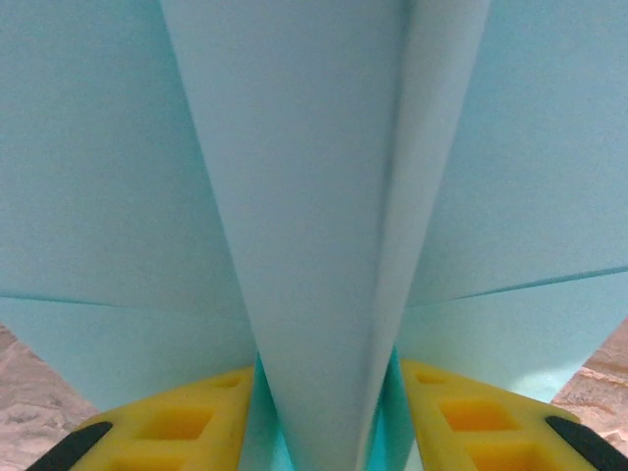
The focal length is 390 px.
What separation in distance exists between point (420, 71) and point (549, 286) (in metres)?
0.056

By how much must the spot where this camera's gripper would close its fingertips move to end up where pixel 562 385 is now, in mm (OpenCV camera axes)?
(59, 2, 1)

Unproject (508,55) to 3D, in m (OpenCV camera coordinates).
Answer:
(0.034, -0.032, 0.068)

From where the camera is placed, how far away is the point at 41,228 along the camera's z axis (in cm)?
7.7

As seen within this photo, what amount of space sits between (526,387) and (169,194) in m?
0.094

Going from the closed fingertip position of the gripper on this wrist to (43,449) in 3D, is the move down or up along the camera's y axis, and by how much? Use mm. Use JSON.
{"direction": "down", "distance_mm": 18}

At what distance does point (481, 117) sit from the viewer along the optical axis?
72 mm

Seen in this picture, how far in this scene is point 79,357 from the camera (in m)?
0.086

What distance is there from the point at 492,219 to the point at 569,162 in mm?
19

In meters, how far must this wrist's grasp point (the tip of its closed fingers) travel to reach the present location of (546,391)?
0.055

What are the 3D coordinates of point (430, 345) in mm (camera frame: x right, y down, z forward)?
(26, 25, 88)

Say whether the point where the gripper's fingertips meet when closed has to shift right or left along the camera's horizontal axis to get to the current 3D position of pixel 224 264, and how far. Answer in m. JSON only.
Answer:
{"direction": "left", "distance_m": 0.021}

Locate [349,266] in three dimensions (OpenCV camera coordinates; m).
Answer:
(0.006, 0.006, 0.072)

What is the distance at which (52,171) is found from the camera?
0.241ft

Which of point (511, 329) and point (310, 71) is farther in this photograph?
point (511, 329)

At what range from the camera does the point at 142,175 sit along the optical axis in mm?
74

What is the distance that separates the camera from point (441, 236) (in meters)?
0.080

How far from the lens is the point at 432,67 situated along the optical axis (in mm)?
64

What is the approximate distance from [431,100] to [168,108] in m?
0.047

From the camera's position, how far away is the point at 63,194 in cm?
7.5

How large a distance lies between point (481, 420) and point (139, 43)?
3.56 inches

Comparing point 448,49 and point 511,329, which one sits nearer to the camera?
point 448,49

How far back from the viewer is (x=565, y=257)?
0.083m
